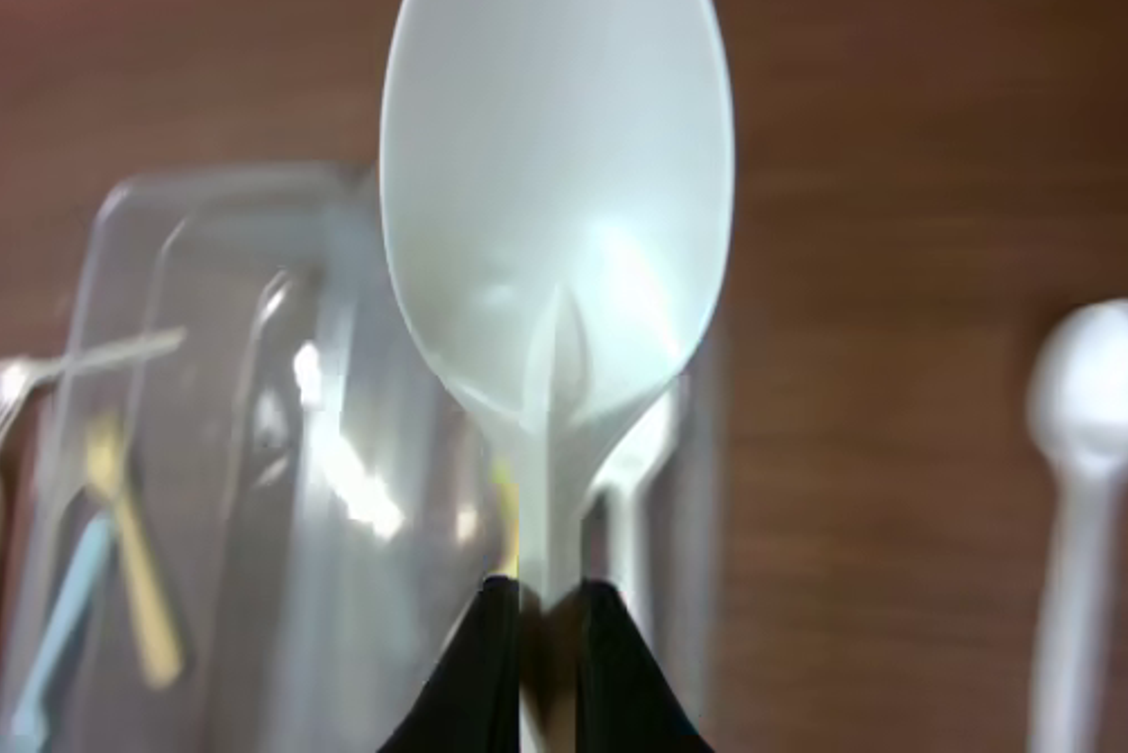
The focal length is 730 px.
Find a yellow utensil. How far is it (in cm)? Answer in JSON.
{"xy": [158, 641], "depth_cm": 37.8}
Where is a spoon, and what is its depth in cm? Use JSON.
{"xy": [1111, 374], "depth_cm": 27.1}
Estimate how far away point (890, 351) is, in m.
0.30
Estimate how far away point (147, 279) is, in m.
0.43
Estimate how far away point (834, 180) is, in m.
0.32
